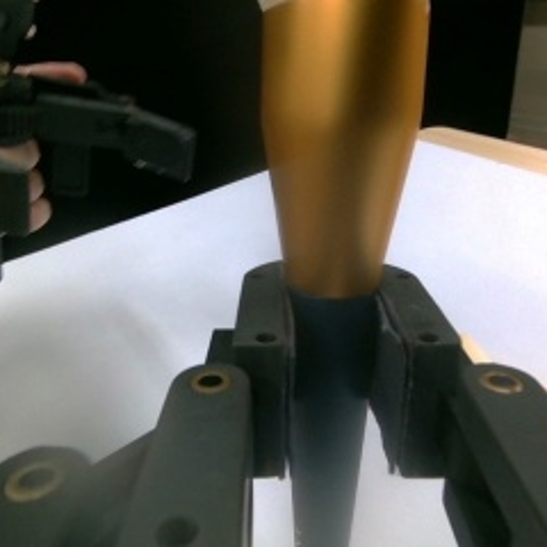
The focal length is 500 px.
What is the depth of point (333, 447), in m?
0.092
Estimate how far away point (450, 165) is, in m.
0.494
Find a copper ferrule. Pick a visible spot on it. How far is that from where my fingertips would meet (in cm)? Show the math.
Where the fingertips would meet: pixel (320, 301), depth: about 11.2 cm
Copper ferrule: pixel (345, 46), depth: about 6.1 cm
Ahead = object depth - fingertip depth = 6.1 - 11.2 = -5.1 cm
Right of the fingertips: about -0.1 cm
Down from the fingertips: about -3.5 cm
Total distance = sqrt(ahead^2 + right^2 + down^2) = sqrt((-5.1)^2 + (-0.1)^2 + (-3.5)^2) = 6.2 cm
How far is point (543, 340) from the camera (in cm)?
27.5
